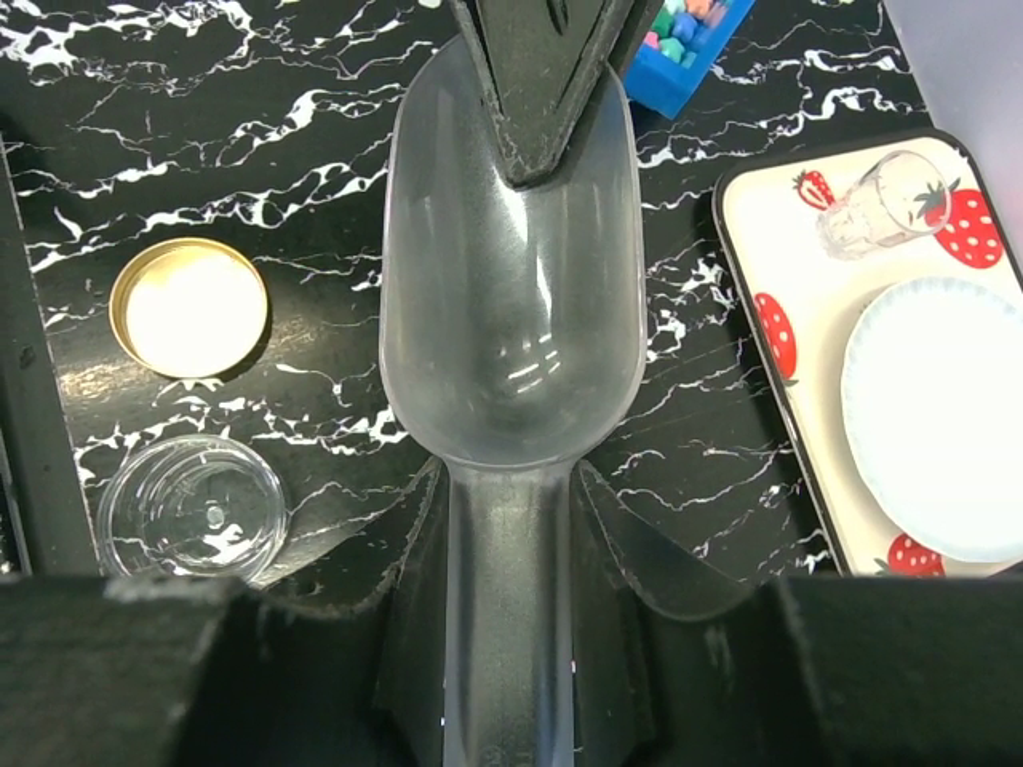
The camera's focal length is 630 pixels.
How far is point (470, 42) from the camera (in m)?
0.15
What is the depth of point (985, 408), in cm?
47.7
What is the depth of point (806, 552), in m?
0.44
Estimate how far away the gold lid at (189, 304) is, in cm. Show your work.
Physical size: about 8.6 cm
Edges: (189, 238), (189, 377)
Apparent size = 377 - 238 = 139 px
Depth = focal length * physical size / apparent size = 630 * 8.6 / 139 = 39.0 cm
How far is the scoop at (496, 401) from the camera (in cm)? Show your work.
Physical size: about 5.2 cm
Edges: (390, 401), (630, 401)
Apparent size = 630 - 390 = 240 px
Depth = focal length * physical size / apparent size = 630 * 5.2 / 240 = 13.7 cm
